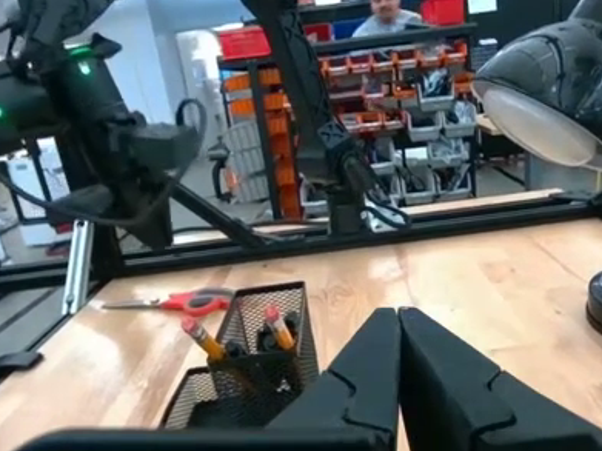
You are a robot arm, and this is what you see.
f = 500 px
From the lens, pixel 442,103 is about 2.10 metres away.
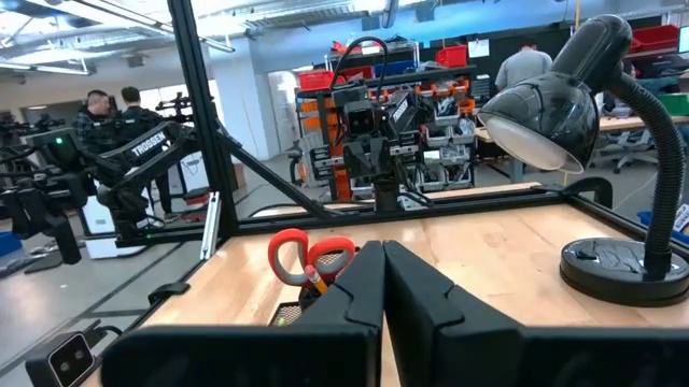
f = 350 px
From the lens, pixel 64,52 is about 4.18 metres away.
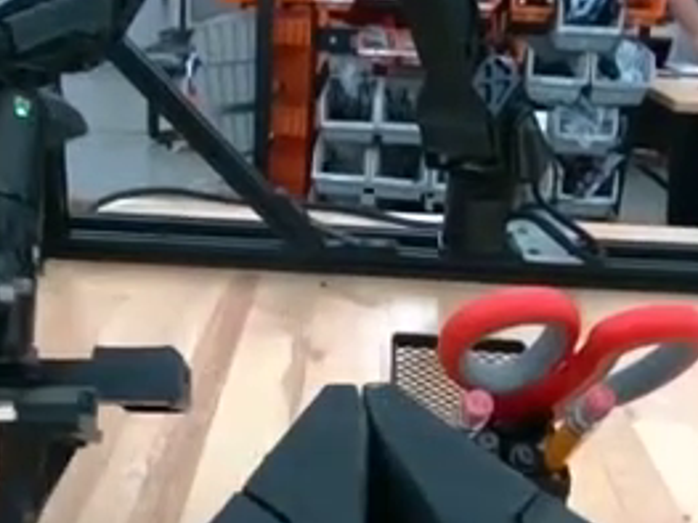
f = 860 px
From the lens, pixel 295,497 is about 0.07 metres away.
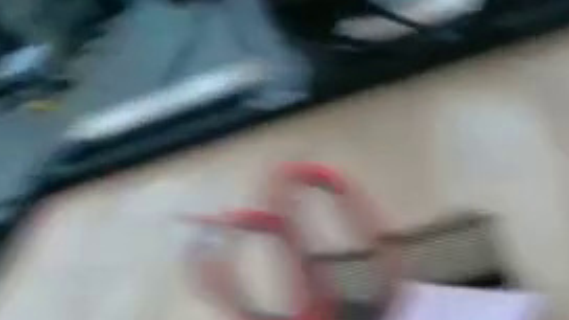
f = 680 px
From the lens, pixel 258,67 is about 0.76 metres away.
